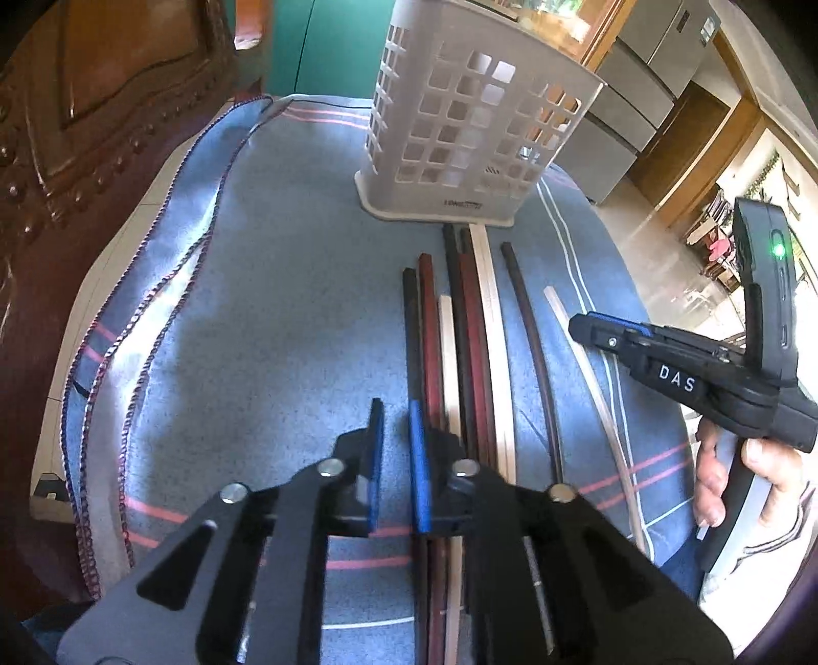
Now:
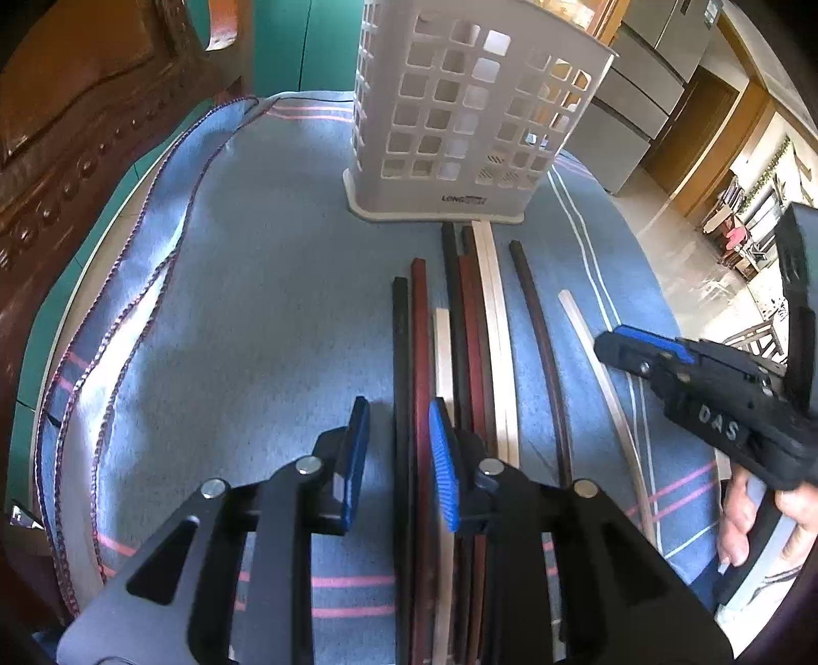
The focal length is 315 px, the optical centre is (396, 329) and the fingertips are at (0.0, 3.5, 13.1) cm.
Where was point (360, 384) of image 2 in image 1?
[379, 356]
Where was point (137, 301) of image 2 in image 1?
[171, 276]
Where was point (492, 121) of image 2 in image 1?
[493, 138]
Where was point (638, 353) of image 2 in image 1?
[607, 331]
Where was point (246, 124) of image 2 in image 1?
[264, 122]
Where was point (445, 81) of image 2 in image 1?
[457, 102]
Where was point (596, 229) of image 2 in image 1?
[578, 235]
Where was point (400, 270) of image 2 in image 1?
[409, 262]
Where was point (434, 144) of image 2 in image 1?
[443, 155]
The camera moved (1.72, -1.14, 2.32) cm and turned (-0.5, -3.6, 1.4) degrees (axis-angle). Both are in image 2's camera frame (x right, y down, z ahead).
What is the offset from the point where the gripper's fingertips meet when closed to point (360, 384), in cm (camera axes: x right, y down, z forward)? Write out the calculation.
In image 1: (379, 356)
Lens distortion: small
Corrected for the turn = (379, 356) rotated by (0.5, 3.6, -1.4) degrees = (399, 353)
Shift in x = 399 - 360 = 39 px
Pixels from centre = 399 - 396 = 3 px
Depth = (focal length * move right - pixels from centre * move ahead) / shift = (315 * 1.72 - 3 * 2.32) / 39 = (541.8 - 6.96) / 39 = 534.84 / 39 = 13.7 cm
Right of the camera = (x - centre x) * depth / focal length = (360 - 396) * 13.7 / 315 = -1.6 cm
Down from the camera = (y - centre y) * depth / focal length = (384 - 329) * 13.7 / 315 = 2.4 cm
From the fingertips = (right, down, depth) - fingertips = (-1.6, 2.4, 13.7) - (0.0, 3.5, 13.1) = (-1.6, -1.1, 0.6) cm
Is that point where the fingertips would close? maybe
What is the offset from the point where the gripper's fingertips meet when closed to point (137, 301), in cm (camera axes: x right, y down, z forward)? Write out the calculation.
In image 1: (171, 276)
Lens distortion: too large to triangulate
Depth by eye ≈ 11.4 cm
Right of the camera ≈ -12.6 cm
Down from the camera ≈ -1.4 cm
From the fingertips = (right, down, depth) - fingertips = (-12.6, -1.4, 11.4) - (0.0, 3.5, 13.1) = (-12.6, -4.9, -1.7) cm
Is that point where the fingertips would close? no
